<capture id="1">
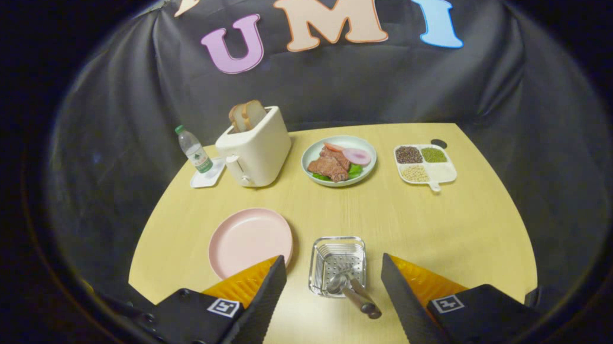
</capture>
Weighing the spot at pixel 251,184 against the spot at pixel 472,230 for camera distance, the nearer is the spot at pixel 472,230.
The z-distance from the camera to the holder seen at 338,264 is 0.292 m.
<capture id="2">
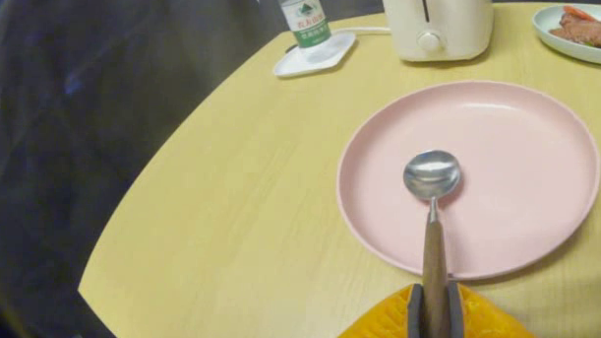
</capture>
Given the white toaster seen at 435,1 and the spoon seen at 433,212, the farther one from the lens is the white toaster.
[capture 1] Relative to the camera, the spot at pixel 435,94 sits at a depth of 0.555 m.
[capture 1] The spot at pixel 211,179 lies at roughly 0.605 m from the camera.
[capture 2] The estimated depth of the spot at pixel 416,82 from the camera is 0.365 m.
